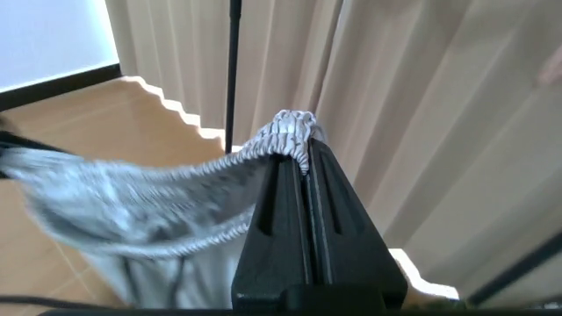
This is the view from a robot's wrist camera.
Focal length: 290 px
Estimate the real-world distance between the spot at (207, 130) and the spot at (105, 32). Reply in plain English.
A string stretched from the spot at (207, 130) to the spot at (105, 32) would measure 0.85 m.
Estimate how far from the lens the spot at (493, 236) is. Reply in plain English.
The photo places the spot at (493, 236) at a depth of 0.81 m.
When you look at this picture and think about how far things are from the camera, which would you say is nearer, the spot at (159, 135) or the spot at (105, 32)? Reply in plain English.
Of the two, the spot at (159, 135) and the spot at (105, 32), the one nearest the camera is the spot at (159, 135).
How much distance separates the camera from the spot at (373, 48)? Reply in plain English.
The camera's distance to the spot at (373, 48) comes out to 0.71 m.
